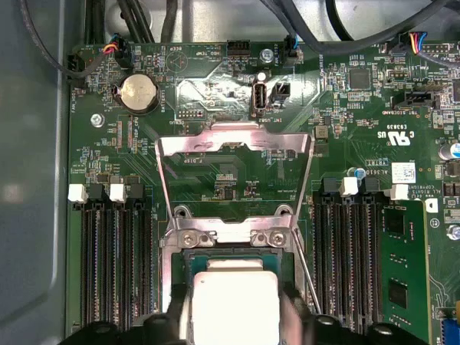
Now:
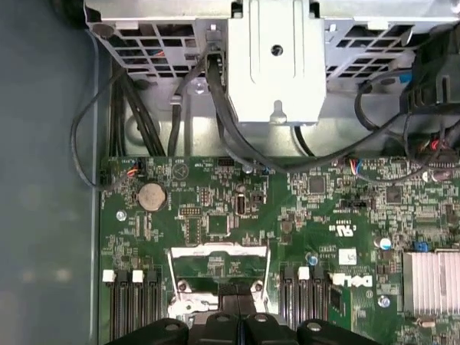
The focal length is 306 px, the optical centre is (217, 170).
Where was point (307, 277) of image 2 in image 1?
[354, 191]
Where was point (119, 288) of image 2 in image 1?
[93, 213]
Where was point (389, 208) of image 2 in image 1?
[458, 109]
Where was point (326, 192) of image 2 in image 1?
[373, 88]
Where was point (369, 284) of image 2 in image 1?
[434, 210]
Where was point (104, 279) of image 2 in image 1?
[71, 197]
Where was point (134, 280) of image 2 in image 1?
[112, 197]
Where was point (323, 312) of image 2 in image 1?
[375, 245]
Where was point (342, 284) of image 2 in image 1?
[405, 198]
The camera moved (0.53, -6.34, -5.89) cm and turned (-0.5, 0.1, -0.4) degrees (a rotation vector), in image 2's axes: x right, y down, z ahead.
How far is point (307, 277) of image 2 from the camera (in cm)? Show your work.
Same point in image 1: (354, 191)
Lens distortion: small
With the camera's turn undone = (354, 191) rotated by (0.5, -0.1, 0.4) degrees = (353, 189)
Parallax in y = 189 - 277 = -88 px
Pixels from centre = 189 - 170 = 19 px
Depth = (focal length · move down - pixels from centre · move ahead) / parallax = (306 · (-6.34) - 19 · (-5.89)) / (-88) = (-1940.04 - (-111.91)) / (-88) = -1828.13 / (-88) = 20.8 cm
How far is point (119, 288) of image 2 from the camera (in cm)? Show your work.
Same point in image 1: (93, 213)
Lens distortion: small
With the camera's turn undone = (93, 213) rotated by (0.5, -0.1, 0.4) degrees = (92, 209)
Parallax in y = 209 - 288 = -79 px
Pixels from centre = 209 - 170 = 39 px
Depth = (focal length · move down - pixels from centre · move ahead) / parallax = (306 · (-6.34) - 39 · (-5.89)) / (-79) = (-1940.04 - (-229.71)) / (-79) = -1710.33 / (-79) = 21.6 cm
